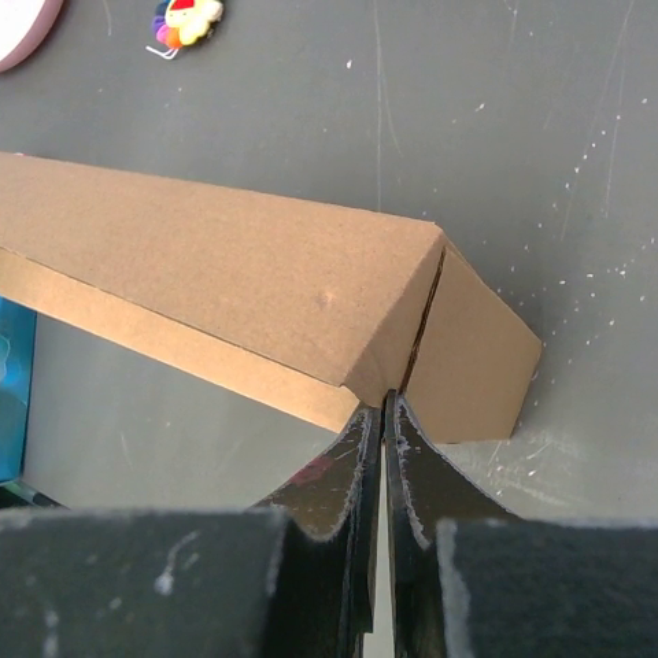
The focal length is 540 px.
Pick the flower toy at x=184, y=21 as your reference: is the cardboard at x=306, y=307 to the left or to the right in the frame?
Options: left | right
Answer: right
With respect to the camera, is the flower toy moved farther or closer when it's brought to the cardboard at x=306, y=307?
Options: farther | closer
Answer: closer
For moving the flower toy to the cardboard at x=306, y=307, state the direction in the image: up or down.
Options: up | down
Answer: down
